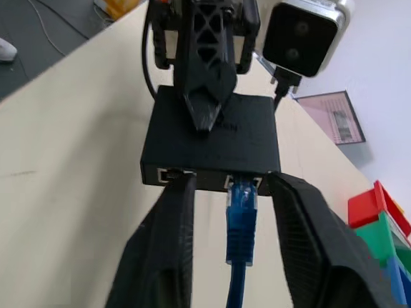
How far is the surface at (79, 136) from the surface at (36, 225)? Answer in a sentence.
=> From the surface at (79, 136) to the surface at (36, 225) it is 0.083 meters.
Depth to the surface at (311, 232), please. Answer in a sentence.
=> Looking through the camera, the surface at (311, 232) is about 0.065 meters away.
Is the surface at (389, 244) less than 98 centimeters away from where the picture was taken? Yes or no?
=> yes
